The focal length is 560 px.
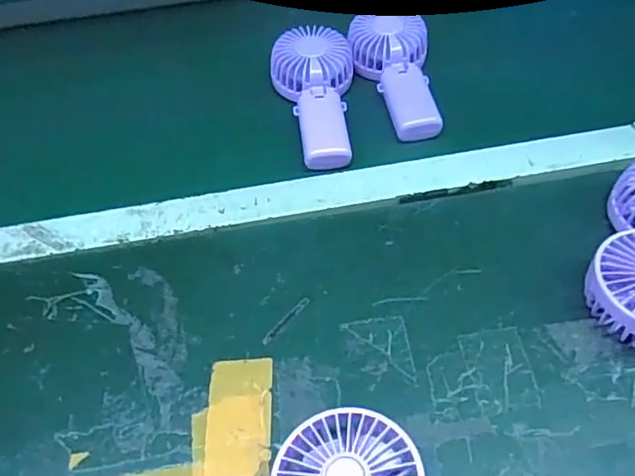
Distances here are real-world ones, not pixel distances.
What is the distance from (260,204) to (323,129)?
10.1 centimetres

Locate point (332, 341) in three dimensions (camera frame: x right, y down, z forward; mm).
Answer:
(11, 78, 422)

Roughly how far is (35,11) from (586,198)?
77.7 centimetres

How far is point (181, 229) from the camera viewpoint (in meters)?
0.49

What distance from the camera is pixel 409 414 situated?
383 mm

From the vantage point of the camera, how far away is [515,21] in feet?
2.17

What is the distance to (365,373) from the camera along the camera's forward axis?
404mm

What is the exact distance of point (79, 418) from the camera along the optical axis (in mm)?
396

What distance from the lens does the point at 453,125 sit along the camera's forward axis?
0.59 meters

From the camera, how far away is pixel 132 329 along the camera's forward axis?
438 mm

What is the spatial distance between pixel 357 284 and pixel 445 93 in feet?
0.89

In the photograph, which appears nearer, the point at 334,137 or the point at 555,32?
the point at 334,137

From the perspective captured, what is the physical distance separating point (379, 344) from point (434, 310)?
5.3cm

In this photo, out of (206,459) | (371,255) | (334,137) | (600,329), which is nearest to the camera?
(206,459)

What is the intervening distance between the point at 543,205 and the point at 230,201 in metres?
0.28

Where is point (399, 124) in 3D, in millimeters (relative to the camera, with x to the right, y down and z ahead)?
(80, -112, 548)

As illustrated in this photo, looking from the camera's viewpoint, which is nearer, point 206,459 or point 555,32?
point 206,459

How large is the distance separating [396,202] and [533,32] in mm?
307

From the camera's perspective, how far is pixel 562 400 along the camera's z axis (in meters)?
0.38

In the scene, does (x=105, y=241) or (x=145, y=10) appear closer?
(x=105, y=241)

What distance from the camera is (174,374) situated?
413 mm

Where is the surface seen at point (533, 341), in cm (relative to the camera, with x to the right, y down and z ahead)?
(15.9, 7.7, 41.2)

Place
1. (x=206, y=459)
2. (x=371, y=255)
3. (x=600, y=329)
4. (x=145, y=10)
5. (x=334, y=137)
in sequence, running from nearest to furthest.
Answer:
(x=206, y=459) < (x=600, y=329) < (x=371, y=255) < (x=334, y=137) < (x=145, y=10)
